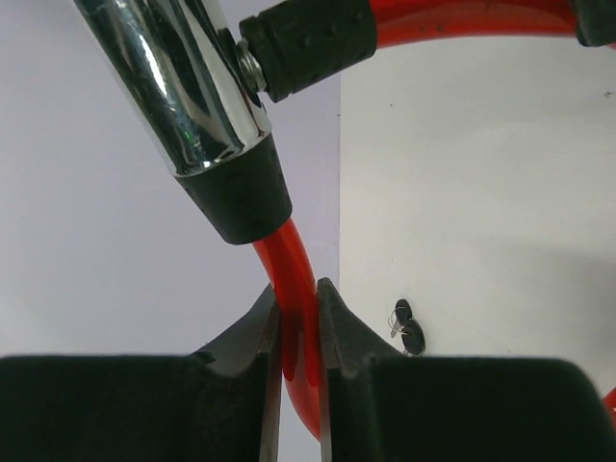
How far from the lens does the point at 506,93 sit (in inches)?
9.98

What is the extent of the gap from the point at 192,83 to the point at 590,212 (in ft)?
0.724

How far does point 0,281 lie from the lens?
0.476 meters

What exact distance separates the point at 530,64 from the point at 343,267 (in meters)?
0.397

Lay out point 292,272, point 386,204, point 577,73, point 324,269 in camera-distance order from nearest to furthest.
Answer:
point 292,272 → point 577,73 → point 386,204 → point 324,269

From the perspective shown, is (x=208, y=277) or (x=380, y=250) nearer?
(x=380, y=250)

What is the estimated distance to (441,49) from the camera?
318mm

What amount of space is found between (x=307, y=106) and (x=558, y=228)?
0.405m

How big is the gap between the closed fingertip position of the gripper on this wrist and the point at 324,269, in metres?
0.454

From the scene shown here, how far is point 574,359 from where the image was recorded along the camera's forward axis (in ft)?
0.715

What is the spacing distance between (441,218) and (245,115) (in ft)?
0.946

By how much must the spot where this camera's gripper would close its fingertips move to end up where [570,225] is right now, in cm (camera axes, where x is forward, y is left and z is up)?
(6.6, -15.5, 2.5)

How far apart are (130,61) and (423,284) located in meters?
0.342

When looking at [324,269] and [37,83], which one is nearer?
[37,83]

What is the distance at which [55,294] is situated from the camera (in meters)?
0.497

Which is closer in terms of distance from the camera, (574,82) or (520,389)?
(520,389)

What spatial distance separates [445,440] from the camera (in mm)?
30

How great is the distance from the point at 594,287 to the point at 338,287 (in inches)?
16.76

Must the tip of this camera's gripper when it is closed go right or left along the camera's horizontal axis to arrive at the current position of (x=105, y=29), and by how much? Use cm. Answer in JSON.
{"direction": "left", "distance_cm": 3.2}

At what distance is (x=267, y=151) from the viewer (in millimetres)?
84

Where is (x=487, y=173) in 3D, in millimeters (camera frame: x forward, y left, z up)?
(276, -131, 46)

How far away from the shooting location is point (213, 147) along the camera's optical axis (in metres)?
0.077

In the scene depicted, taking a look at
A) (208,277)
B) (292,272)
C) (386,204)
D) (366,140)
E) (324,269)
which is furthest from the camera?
(324,269)

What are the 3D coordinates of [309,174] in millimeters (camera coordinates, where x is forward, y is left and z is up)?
(567, 3, 93)

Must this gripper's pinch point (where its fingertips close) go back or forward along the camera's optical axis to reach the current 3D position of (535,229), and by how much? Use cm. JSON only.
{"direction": "forward", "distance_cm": 8.9}

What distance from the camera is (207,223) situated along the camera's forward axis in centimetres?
53.8

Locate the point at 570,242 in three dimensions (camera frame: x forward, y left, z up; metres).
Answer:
(0.216, -0.151, -0.003)
